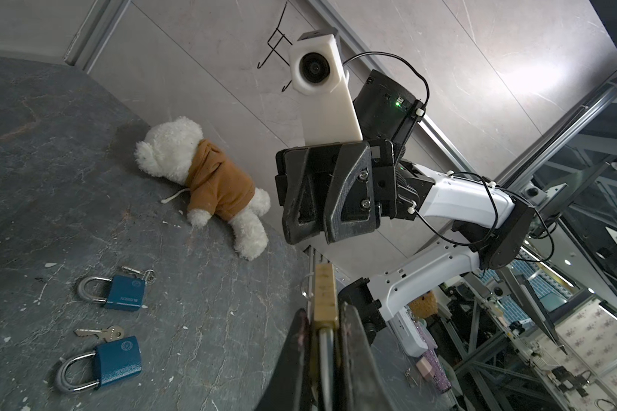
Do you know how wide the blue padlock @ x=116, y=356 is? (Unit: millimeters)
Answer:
~34 millimeters
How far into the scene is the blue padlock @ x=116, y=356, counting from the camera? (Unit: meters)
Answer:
~0.253 meters
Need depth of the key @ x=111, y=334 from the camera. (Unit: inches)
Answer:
~10.7 inches
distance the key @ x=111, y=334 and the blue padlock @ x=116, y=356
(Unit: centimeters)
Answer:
~3.1 centimeters
